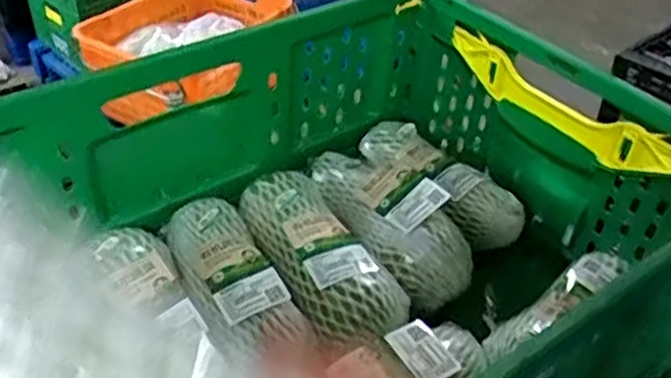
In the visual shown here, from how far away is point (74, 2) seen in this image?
204.2 cm

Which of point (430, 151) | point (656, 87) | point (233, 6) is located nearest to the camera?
point (430, 151)

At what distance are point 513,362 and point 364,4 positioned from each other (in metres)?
0.386

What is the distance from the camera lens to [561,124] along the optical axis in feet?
2.095

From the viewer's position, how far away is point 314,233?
2.002ft

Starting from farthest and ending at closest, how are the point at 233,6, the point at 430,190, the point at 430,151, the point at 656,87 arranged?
the point at 233,6, the point at 656,87, the point at 430,151, the point at 430,190

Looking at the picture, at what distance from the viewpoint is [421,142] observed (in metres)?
0.723

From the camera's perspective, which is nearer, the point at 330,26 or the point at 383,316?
the point at 383,316

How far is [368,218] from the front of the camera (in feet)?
2.106

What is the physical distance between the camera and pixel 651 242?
2.075 ft

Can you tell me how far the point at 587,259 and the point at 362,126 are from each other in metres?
0.281

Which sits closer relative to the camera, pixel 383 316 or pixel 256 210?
pixel 383 316

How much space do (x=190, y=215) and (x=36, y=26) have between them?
1.917 metres

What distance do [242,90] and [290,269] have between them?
6.67 inches

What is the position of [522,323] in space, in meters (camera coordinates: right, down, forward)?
(0.148, 0.106, 0.557)

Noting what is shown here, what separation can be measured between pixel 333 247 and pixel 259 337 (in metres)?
0.106

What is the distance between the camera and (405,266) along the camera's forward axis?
611 millimetres

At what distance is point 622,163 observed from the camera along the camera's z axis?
1.985ft

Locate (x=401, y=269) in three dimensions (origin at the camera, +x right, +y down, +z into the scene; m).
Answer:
(0.057, 0.070, 0.611)

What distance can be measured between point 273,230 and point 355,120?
190 mm

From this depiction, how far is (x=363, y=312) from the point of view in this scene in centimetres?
55.6

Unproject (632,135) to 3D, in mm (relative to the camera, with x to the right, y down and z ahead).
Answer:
(247, -45, 585)
